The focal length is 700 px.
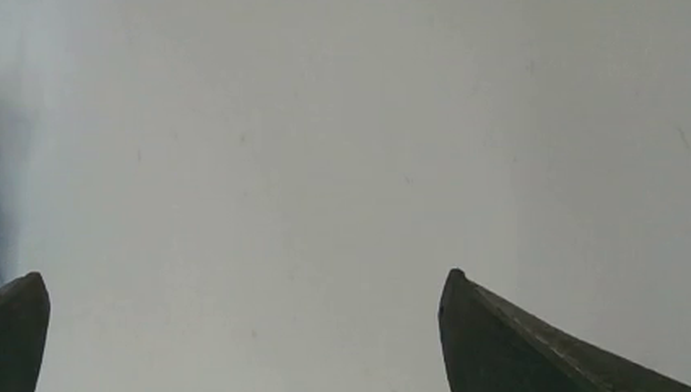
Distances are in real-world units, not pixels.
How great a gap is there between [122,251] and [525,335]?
1.765ft

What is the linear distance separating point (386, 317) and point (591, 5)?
0.848 ft

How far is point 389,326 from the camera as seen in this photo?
0.51 metres

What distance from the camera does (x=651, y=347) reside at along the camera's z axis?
46.0 centimetres

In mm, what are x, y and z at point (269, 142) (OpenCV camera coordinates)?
(-64, -44, 570)

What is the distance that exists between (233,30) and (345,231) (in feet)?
0.68

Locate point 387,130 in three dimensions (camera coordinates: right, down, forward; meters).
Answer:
(0.029, -0.049, 0.540)

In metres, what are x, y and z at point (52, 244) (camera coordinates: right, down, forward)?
(-0.274, 0.045, 0.625)

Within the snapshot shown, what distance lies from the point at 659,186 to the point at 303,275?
0.25 metres

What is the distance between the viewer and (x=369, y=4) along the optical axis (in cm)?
56.3

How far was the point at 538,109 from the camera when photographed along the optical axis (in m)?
0.51

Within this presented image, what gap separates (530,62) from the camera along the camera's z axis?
515mm

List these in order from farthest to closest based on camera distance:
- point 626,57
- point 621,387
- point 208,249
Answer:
point 208,249 → point 626,57 → point 621,387

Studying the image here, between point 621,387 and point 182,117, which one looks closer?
point 621,387

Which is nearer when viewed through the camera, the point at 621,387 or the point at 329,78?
the point at 621,387

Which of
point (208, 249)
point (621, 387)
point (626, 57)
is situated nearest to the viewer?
point (621, 387)

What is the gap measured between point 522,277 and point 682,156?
0.12 m

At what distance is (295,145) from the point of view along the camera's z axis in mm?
563

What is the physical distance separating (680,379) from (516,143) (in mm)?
179

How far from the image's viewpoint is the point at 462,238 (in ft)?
1.67

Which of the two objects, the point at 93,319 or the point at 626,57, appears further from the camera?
the point at 93,319

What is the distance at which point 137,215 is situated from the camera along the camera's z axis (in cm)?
60.0

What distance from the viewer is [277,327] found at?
54.0 centimetres
